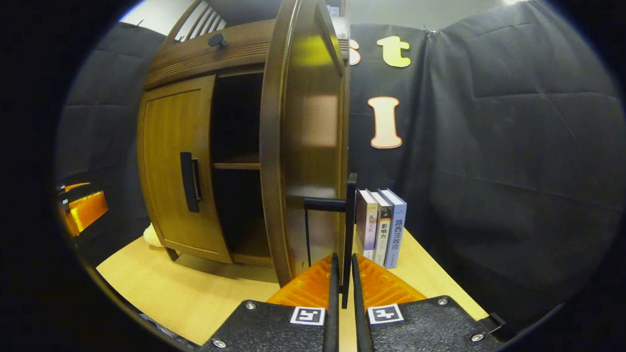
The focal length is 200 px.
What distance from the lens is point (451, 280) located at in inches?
15.85

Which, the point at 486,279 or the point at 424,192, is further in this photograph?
the point at 424,192

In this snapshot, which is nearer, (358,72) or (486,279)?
(486,279)

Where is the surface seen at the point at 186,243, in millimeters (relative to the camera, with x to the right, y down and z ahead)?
(-368, 217, 439)

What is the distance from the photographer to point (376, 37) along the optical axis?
992mm

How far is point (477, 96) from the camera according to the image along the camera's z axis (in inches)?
21.77

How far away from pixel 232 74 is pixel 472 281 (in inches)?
44.94

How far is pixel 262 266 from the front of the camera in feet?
1.820

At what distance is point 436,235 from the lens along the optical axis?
81.2 cm

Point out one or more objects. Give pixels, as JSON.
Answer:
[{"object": "table", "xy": [196, 291]}]

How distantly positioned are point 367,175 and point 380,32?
47.55 inches

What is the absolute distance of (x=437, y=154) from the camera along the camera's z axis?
837 mm

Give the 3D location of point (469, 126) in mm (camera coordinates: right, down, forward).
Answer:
(679, -245, 620)

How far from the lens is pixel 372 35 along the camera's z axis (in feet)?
3.268

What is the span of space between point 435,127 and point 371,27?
1.004m

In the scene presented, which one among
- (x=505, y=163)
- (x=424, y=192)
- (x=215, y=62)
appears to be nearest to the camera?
(x=215, y=62)

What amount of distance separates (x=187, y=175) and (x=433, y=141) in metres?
1.076

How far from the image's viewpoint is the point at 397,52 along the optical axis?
0.983 metres
